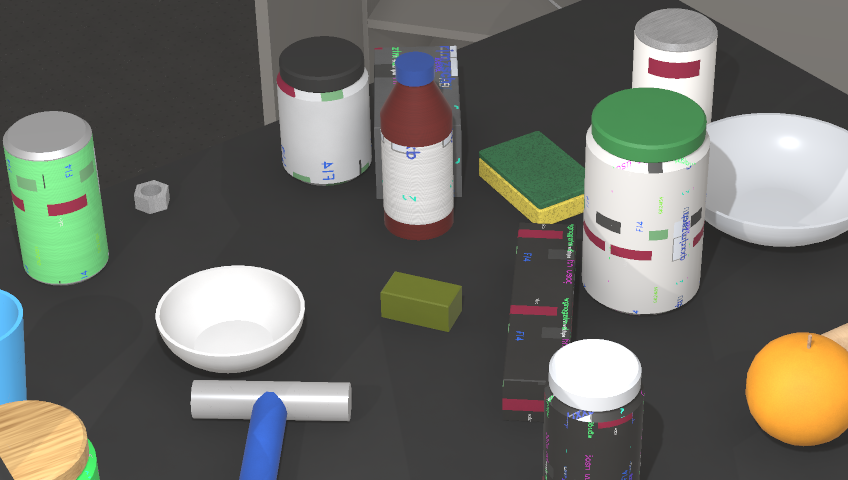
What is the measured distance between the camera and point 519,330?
4.684ft

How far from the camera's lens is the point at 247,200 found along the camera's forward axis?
5.361ft

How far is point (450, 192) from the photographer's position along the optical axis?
1578mm

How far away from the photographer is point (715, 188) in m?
1.619

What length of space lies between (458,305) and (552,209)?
13.9cm

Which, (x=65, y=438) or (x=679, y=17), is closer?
(x=65, y=438)

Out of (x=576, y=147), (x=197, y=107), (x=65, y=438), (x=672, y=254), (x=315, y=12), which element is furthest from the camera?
(x=197, y=107)

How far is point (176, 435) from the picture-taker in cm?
140.0

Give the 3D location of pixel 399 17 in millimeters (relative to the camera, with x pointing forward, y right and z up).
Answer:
(2524, -31, 280)

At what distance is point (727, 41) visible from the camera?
182.7cm

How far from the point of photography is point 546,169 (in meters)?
1.617

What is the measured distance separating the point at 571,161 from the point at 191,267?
1.046ft

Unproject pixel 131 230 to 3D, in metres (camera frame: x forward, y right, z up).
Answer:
(1.603, -0.234, 0.008)

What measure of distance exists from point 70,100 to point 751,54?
1868 mm

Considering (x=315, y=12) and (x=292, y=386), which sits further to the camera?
(x=315, y=12)

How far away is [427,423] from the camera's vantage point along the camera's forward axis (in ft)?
4.609

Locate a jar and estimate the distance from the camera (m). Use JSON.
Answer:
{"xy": [593, 413], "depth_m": 1.267}

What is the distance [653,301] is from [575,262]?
0.255 ft
